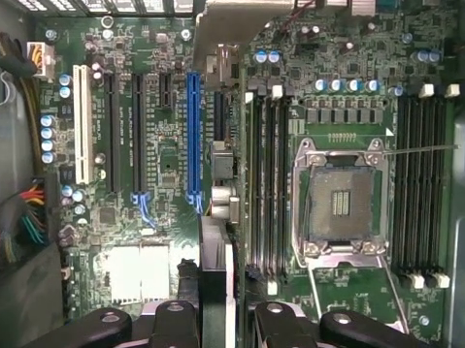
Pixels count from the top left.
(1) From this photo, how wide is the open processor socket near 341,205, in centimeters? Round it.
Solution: 7 centimeters or so.
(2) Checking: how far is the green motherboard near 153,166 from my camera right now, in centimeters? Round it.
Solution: It's about 29 centimeters away.
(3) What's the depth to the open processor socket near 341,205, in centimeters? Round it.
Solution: The open processor socket near 341,205 sits about 30 centimeters away.
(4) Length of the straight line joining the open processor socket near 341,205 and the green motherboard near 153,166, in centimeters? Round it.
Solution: Roughly 15 centimeters in a straight line.
